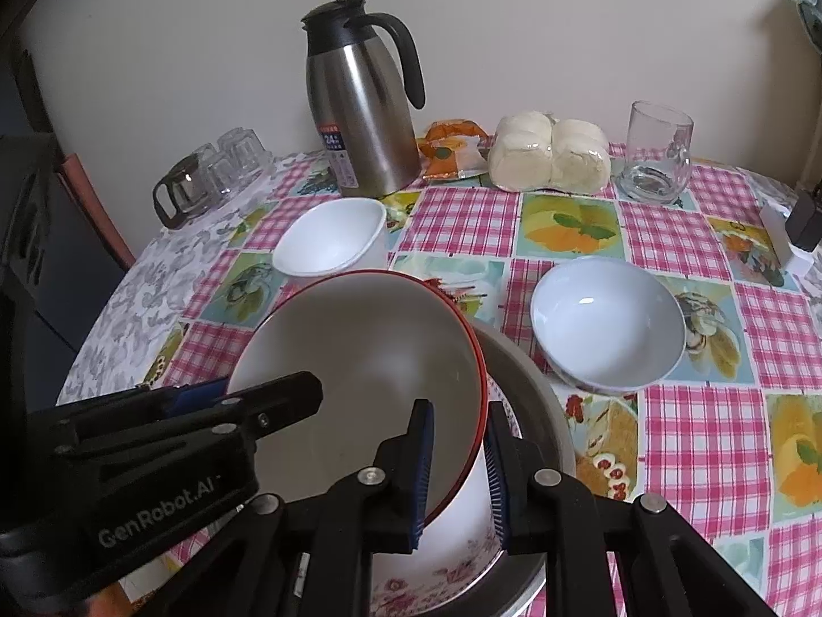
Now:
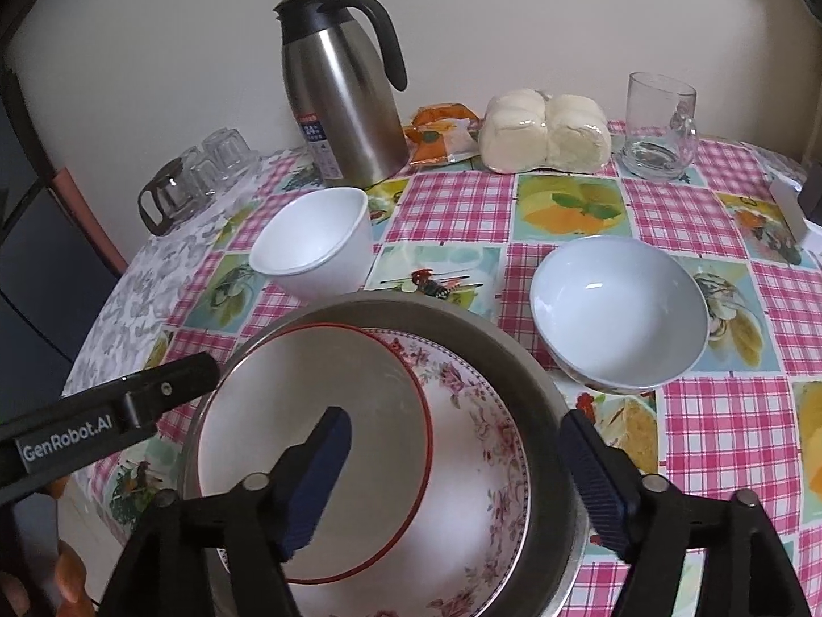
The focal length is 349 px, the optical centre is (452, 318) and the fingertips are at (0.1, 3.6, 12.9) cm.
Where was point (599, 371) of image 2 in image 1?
[588, 375]
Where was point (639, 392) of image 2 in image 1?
[623, 394]
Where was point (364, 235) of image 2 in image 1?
[381, 245]
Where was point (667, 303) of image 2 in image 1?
[651, 319]
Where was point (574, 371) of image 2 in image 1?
[567, 374]
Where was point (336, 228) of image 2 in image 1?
[356, 237]
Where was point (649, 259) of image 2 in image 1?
[637, 279]
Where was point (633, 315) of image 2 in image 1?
[621, 328]
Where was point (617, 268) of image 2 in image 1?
[608, 286]
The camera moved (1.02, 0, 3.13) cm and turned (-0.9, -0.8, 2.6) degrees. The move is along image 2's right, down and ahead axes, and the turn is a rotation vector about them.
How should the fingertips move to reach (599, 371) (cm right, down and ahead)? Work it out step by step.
Same point in image 1: (588, 375)
Lens distortion: small
With the camera's turn undone = (588, 375) rotated by (0.9, 0.8, -2.6) degrees = (596, 363)
Disparity in y = 363 − 371 = -8 px, too small to triangulate
Estimated depth ≈ 20.9 cm
Right of the camera ≈ 9.5 cm
Down from the camera ≈ 3.4 cm
Offset = (right, down, depth) − fingertips = (9.5, 3.4, 20.9) − (0.1, 3.6, 12.9) = (9.4, -0.2, 8.0) cm
Between the fingers? no
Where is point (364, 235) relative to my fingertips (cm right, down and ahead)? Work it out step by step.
Same point in image 1: (381, 245)
Lens distortion: too large to triangulate
Estimated depth ≈ 27.8 cm
Right of the camera ≈ -7.3 cm
Down from the camera ≈ -6.8 cm
Offset = (right, down, depth) − fingertips = (-7.3, -6.8, 27.8) − (0.1, 3.6, 12.9) = (-7.4, -10.4, 14.9) cm
Between the fingers? no
